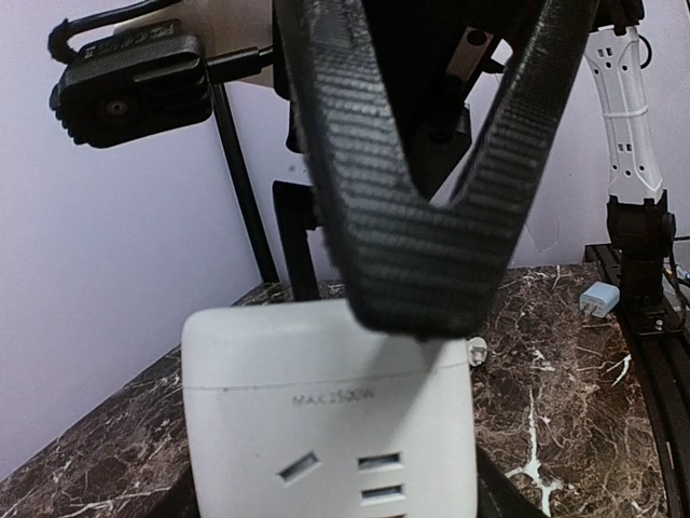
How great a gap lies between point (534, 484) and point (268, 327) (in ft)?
0.928

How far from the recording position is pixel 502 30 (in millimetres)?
61

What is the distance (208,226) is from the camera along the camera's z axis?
0.778 metres

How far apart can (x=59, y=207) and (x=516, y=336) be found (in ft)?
2.298

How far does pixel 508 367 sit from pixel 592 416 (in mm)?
118

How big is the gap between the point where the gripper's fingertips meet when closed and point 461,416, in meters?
0.047

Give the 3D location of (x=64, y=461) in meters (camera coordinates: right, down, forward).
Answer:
(-0.364, 0.269, 0.351)

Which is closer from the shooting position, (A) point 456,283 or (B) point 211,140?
(A) point 456,283

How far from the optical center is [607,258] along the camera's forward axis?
1.686 feet

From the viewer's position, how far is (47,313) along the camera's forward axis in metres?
0.452

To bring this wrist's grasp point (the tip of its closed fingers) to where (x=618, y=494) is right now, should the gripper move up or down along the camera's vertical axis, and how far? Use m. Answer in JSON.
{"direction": "down", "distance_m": 0.119}

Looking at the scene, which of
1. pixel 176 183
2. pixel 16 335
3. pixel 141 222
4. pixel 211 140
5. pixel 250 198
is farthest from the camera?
pixel 250 198

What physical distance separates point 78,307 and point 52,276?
0.220 ft

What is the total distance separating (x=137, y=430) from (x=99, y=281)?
0.890ft

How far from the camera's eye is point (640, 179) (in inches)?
11.75

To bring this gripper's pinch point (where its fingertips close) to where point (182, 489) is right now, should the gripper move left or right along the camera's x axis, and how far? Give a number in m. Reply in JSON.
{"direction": "left", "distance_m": 0.034}

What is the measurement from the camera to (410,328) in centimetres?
3.9

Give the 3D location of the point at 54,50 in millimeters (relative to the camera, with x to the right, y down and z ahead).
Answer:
(-92, -69, 82)

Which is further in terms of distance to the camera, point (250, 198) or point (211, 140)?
point (250, 198)

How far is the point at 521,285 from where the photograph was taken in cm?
52.9

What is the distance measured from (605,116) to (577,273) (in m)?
0.285

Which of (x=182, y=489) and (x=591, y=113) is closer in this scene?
(x=182, y=489)

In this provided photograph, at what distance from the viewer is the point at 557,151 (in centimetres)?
56.0

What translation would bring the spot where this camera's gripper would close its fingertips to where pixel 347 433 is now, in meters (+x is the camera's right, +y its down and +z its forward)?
(-0.001, -0.025, -0.035)

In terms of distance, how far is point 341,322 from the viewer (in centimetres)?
6.2

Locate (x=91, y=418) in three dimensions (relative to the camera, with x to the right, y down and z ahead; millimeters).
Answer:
(-374, 240, 444)

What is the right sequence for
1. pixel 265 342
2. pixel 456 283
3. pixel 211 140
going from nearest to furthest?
1. pixel 456 283
2. pixel 265 342
3. pixel 211 140
